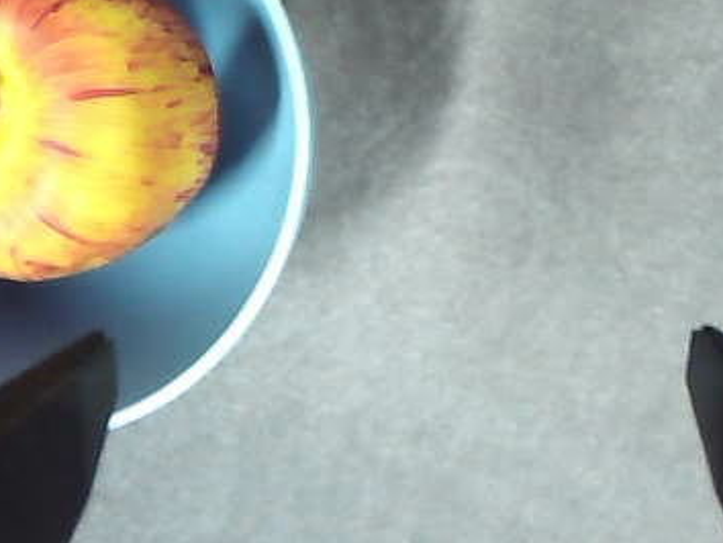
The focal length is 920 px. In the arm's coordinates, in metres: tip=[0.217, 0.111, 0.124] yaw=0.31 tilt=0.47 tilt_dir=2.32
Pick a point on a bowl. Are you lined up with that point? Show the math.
Bowl: at (205, 286)
Going straight down, the gripper lands at: (492, 283)
Gap right in the picture ≈ -0.062 m
Gap up in the picture ≈ 0.000 m
Picture right, in the arm's axes = (cos(yaw), sin(yaw)) = (cos(0.31), sin(0.31)) = (0.952, 0.305)
Picture up, in the arm's axes = (-sin(yaw), cos(yaw)) = (-0.305, 0.952)
Move = gap right × picture right + gap up × picture up = -0.062 × (0.952, 0.305) + 0.000 × (-0.305, 0.952) = (-0.059, -0.019) m
Goal = tip + move = (0.217, 0.111) + (-0.059, -0.019) = (0.158, 0.092) m
Length of the move = √((-0.059)² + (-0.019)²) = 0.062 m
Lined up (within 0.02 m)? 0.062 ≥ 0.02, so no
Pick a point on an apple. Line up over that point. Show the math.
Apple: at (21, 107)
Going straight down, the gripper lands at: (492, 283)
Gap right in the picture ≈ -0.083 m
Gap up in the picture ≈ 0.037 m
Picture right, in the arm's axes = (cos(yaw), sin(yaw)) = (cos(0.31), sin(0.31)) = (0.952, 0.305)
Picture up, in the arm's axes = (-sin(yaw), cos(yaw)) = (-0.305, 0.952)
Move = gap right × picture right + gap up × picture up = -0.083 × (0.952, 0.305) + 0.037 × (-0.305, 0.952) = (-0.090, 0.010) m
Goal = tip + move = (0.217, 0.111) + (-0.090, 0.010) = (0.127, 0.121) m
Length of the move = √((-0.090)² + 0.010²) = 0.091 m
Lined up already (within 0.02 m)? 0.091 ≥ 0.02, so no
